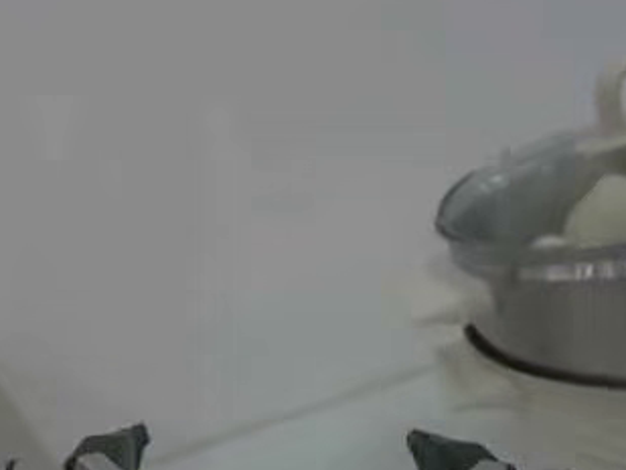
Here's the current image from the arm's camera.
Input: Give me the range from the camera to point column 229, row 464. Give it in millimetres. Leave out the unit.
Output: 670
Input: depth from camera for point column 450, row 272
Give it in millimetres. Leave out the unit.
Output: 403
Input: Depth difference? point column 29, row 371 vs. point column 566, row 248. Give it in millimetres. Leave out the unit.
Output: 385
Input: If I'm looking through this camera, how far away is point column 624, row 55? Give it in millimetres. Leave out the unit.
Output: 674
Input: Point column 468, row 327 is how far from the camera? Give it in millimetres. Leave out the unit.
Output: 430
